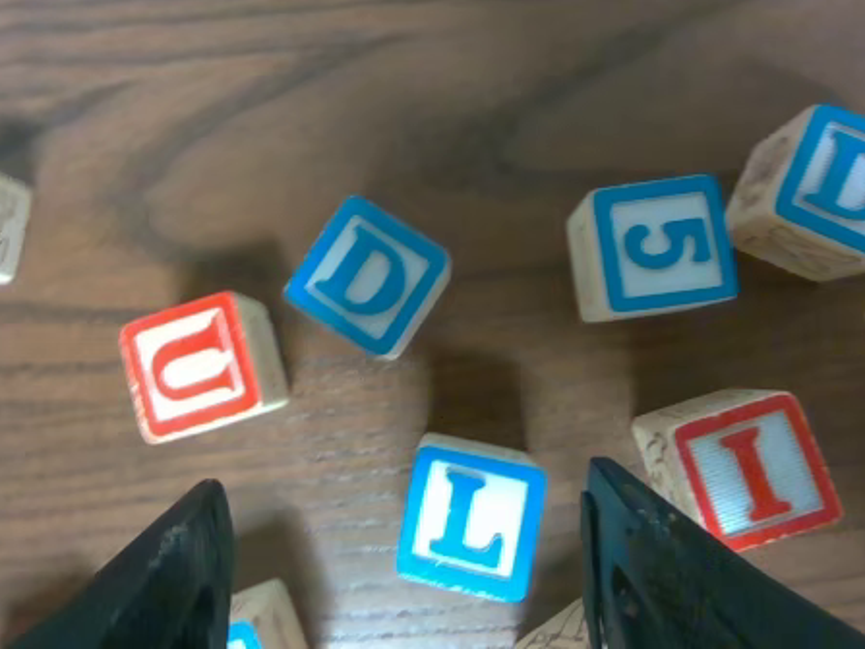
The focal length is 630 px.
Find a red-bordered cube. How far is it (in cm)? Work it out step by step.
Location: (206, 374)
Edge pixels: (128, 383), (275, 346)
Apparent size = √((275 − 128)² + (383 − 346)²) = 152 px
True size ≈ 3.7 cm
Distance = focal length × true size / apparent size = 630 × 3.7 / 152 = 15.3 cm
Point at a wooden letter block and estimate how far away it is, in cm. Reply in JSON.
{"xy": [726, 444], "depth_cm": 14.0}
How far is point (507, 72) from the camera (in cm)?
18.7
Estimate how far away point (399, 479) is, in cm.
17.4
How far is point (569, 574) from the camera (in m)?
0.167
